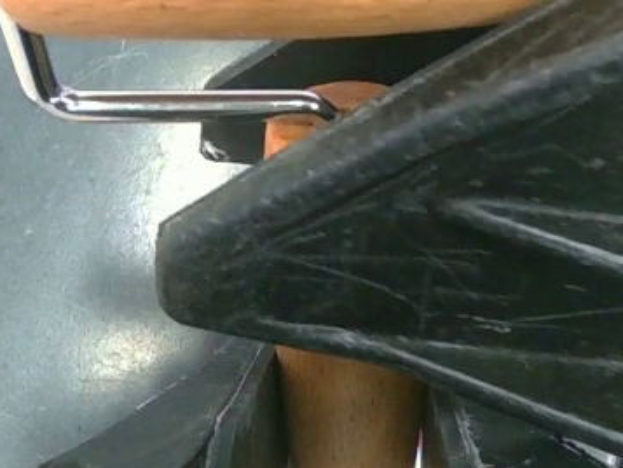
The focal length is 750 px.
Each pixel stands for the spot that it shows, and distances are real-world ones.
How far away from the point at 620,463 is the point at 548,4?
5.3 cm

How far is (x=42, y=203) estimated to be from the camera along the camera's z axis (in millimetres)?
199

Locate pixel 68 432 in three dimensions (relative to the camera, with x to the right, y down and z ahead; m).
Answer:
(-0.057, 0.047, 0.188)

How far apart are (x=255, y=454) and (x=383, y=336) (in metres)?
0.03

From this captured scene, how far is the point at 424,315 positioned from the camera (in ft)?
0.28

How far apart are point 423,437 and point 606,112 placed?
0.210 ft

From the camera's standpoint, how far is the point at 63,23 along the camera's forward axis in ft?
0.23

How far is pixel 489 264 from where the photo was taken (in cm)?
8.0

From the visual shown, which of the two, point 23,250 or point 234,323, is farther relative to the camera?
point 23,250

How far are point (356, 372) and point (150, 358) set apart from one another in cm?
10.0

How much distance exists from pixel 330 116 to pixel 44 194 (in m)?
0.13

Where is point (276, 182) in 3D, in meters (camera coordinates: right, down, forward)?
(-0.003, -0.005, 0.078)

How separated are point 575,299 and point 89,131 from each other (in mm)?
156

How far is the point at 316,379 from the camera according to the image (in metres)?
0.11

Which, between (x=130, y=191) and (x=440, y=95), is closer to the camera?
(x=440, y=95)

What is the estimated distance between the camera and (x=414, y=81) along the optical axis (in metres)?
0.07

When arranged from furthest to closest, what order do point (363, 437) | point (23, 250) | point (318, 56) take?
point (23, 250) > point (363, 437) > point (318, 56)

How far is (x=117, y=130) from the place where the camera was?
0.21 meters

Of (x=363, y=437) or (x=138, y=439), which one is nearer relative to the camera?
(x=138, y=439)

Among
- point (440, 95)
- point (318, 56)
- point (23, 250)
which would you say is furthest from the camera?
point (23, 250)

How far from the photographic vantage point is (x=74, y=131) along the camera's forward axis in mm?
205

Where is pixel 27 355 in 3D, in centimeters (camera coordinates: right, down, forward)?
(-6.8, 2.9, 19.0)

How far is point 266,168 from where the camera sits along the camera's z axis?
0.08m
